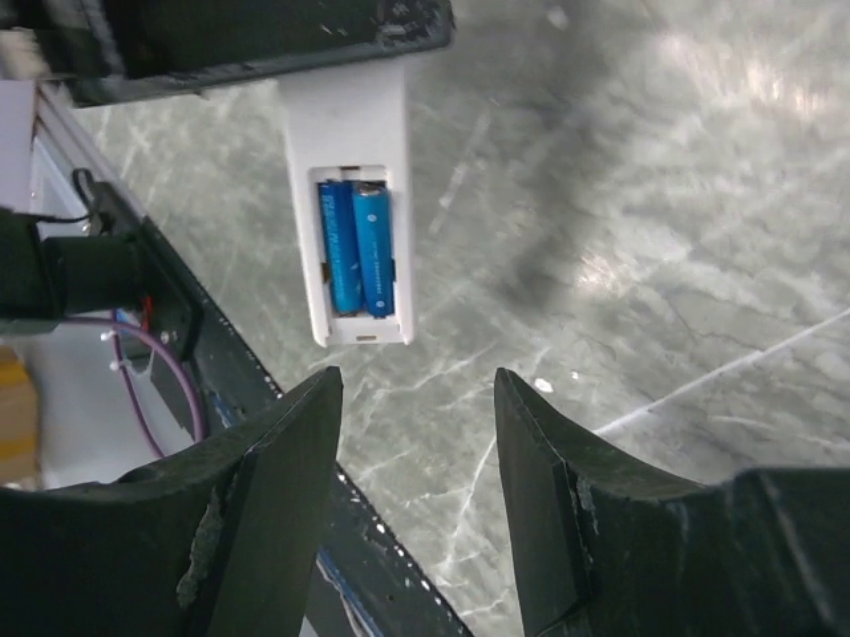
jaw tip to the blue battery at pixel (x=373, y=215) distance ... 51 millimetres
